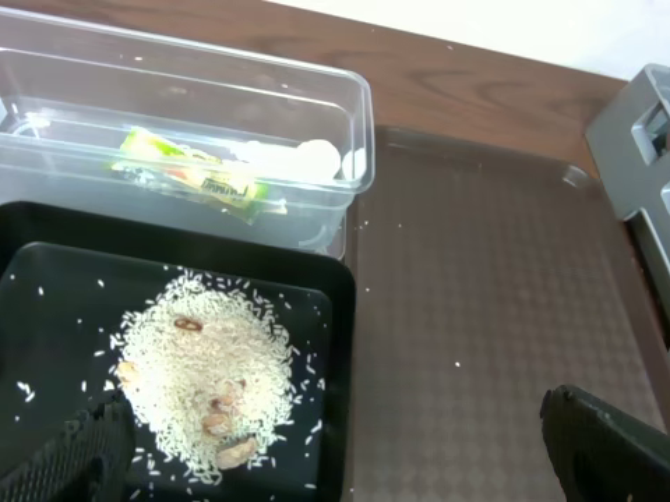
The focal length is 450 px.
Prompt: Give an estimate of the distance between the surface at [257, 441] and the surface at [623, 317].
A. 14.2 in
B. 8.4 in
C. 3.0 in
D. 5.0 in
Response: A.

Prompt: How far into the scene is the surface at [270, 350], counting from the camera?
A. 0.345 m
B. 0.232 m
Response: A.

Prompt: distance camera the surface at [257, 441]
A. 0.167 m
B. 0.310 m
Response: B.

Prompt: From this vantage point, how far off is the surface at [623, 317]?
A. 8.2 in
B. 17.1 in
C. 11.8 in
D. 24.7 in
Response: B.

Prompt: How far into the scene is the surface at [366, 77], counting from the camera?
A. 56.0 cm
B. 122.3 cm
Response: A.

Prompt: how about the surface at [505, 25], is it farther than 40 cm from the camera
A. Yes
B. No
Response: A.

